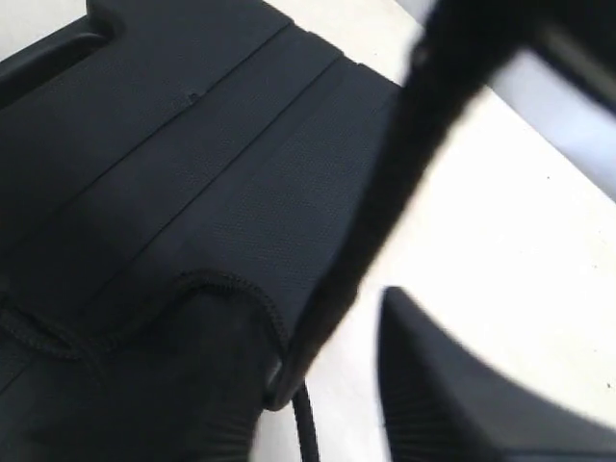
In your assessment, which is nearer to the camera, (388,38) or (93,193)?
(93,193)

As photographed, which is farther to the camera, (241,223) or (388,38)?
(388,38)

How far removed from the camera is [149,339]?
0.176m

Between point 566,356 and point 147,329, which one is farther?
point 566,356

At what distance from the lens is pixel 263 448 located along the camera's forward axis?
0.287ft

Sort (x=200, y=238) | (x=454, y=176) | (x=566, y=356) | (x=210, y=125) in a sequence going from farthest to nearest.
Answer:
(x=454, y=176) → (x=566, y=356) → (x=210, y=125) → (x=200, y=238)

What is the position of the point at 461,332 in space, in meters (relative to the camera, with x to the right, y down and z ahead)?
(0.090, 0.070, 0.278)

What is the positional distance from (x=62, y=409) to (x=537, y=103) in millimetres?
384

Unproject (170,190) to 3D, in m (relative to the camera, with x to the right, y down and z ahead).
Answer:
(-0.059, -0.010, 0.208)

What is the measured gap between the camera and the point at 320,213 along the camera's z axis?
0.222 metres

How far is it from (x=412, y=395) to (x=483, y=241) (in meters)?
0.266

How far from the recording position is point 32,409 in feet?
0.524

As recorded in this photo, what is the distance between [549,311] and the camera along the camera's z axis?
299 millimetres

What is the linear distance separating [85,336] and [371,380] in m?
0.114

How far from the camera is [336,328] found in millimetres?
262

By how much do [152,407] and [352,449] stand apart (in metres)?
0.194

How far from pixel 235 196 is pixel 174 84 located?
7.4 cm

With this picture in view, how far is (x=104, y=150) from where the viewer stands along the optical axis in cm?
21.3

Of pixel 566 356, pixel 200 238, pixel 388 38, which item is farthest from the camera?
pixel 388 38

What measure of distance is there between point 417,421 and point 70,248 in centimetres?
15.9

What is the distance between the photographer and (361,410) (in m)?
0.243

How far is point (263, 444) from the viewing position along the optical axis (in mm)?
88

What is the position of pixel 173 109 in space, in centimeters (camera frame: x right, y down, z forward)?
(-6.5, -5.1, 23.4)
